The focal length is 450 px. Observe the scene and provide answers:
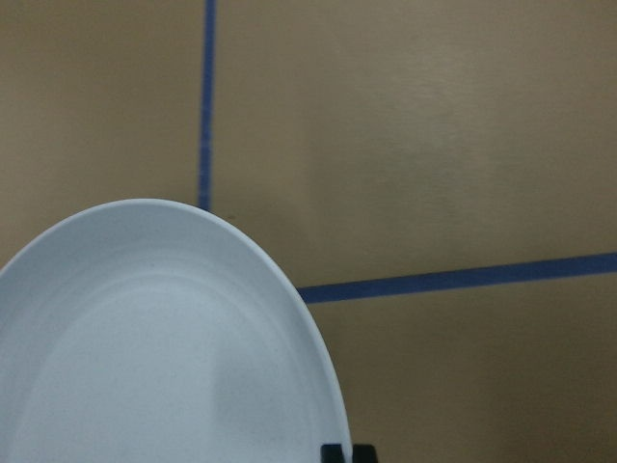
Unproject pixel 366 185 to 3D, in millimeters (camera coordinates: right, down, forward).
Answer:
(35, -28, 277)

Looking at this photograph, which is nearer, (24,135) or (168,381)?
(168,381)

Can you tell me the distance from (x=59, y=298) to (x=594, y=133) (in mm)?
303

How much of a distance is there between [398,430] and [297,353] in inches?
2.92

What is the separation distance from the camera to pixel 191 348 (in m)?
0.215

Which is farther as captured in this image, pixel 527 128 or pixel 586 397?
pixel 527 128

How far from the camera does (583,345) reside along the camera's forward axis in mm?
216

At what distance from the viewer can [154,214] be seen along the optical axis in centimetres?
21.3

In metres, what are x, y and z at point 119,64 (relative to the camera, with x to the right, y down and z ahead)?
(-0.158, -0.138, 0.370)

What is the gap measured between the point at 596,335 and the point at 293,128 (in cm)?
21.2

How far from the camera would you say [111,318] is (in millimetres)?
228

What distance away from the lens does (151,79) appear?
1.168 feet

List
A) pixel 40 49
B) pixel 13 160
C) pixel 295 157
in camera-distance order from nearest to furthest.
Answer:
pixel 295 157
pixel 13 160
pixel 40 49

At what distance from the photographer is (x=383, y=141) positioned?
283mm

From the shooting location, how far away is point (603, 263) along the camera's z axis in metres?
0.227

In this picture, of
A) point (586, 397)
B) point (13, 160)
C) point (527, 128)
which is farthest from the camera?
point (13, 160)

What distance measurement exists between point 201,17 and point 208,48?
3.3 centimetres

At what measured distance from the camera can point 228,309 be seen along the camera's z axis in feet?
0.713

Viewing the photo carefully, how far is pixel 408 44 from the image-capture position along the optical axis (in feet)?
0.989

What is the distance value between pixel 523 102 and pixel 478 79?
3.1 cm

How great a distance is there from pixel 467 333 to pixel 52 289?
21.6 centimetres

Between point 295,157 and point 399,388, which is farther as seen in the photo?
point 295,157

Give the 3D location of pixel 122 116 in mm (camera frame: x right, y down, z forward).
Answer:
(-147, -90, 351)
